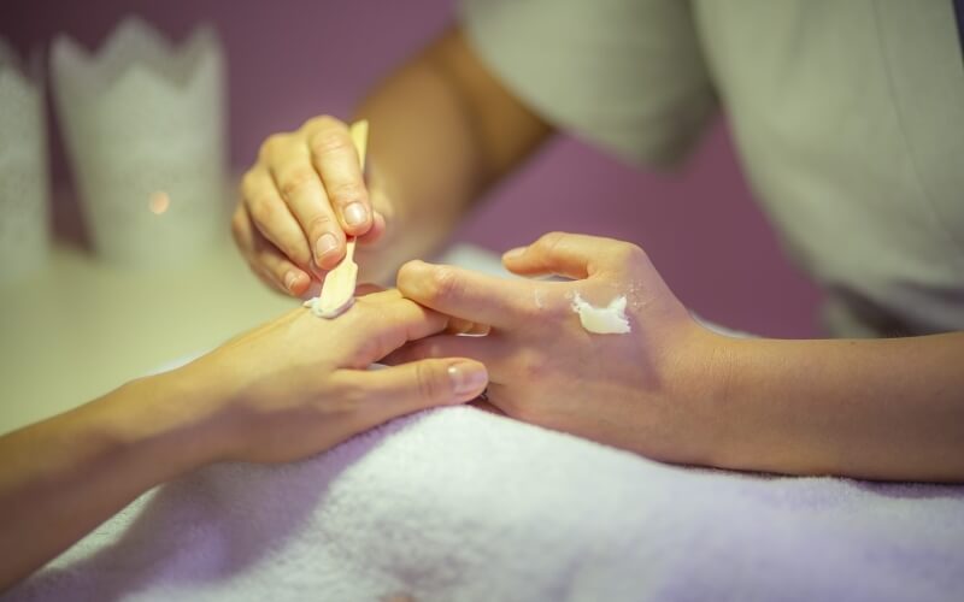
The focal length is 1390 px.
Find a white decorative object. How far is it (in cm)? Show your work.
Pixel: (146, 141)
Edges: (129, 18), (165, 264)
Apparent size = √((165 - 129)² + (264 - 18)²) = 249 px
Actual size ≈ 14.9 cm
Distance = focal length · actual size / apparent size = 1390 · 14.9 / 249 = 83.2 cm
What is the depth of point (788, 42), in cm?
71.6
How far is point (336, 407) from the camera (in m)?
0.585
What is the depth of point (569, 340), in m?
0.609
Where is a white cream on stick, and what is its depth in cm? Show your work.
Pixel: (346, 269)
Edges: (331, 317), (365, 122)
Apparent size = √((365 - 331)² + (317 - 122)²) = 198 px
Actual size ≈ 8.8 cm
Distance = focal length · actual size / apparent size = 1390 · 8.8 / 198 = 61.8 cm
